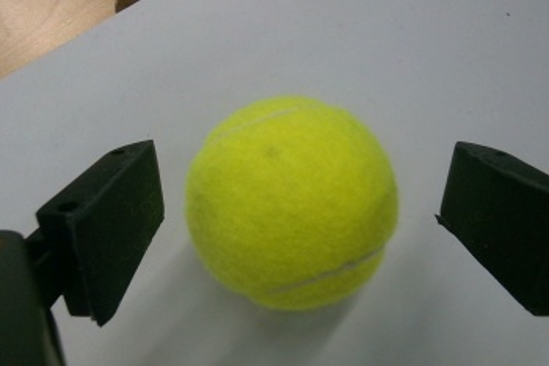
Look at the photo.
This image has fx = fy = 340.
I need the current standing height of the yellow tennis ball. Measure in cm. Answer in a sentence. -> It stands 6.3 centimeters high.
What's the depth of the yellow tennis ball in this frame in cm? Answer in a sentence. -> The depth is 8.2 centimeters.
